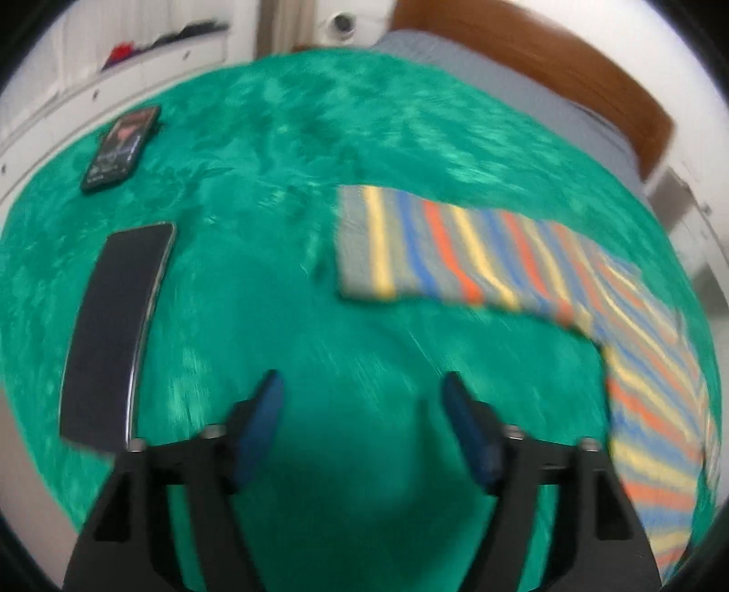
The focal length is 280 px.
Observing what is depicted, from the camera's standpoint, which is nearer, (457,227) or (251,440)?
(251,440)

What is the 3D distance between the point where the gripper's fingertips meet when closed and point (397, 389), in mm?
21

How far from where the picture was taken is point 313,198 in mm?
200

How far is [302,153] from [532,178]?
0.31 m

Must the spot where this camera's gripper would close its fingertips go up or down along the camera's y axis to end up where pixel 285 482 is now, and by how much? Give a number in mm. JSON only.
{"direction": "down", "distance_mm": 47}

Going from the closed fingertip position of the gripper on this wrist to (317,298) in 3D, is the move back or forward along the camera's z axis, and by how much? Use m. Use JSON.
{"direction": "forward", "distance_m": 0.025}

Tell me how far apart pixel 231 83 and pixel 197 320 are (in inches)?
18.48

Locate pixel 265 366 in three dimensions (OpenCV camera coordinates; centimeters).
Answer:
(-4.8, 3.2, 13.0)

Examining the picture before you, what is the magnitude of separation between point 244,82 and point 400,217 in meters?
0.42

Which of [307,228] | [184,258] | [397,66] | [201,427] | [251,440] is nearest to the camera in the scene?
[251,440]

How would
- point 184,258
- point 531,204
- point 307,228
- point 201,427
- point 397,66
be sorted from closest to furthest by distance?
point 201,427
point 184,258
point 307,228
point 531,204
point 397,66

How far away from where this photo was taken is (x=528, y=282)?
18.3 centimetres

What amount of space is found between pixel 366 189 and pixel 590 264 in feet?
0.85

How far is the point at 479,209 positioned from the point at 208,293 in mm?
228

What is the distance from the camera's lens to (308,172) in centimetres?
21.6

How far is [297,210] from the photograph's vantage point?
0.623 feet

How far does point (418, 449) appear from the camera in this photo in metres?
0.12

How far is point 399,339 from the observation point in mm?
151

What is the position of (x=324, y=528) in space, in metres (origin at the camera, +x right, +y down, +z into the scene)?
(-0.017, 0.102, 0.093)

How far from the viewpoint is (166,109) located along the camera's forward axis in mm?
276

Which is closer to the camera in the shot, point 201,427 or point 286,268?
point 201,427

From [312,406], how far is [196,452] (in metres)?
0.07

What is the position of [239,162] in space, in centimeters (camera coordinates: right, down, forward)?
(-10.9, -12.3, 21.1)

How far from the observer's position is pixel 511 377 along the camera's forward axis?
0.15 meters

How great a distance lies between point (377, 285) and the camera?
159 mm

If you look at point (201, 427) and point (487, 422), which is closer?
point (487, 422)

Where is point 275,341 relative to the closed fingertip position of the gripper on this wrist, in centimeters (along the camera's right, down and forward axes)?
(-4.4, -1.4, 0.7)
